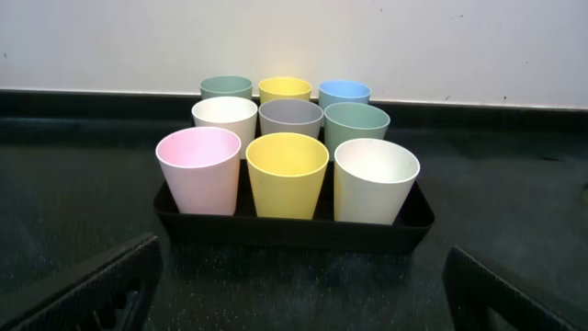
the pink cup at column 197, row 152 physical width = 6.6 cm
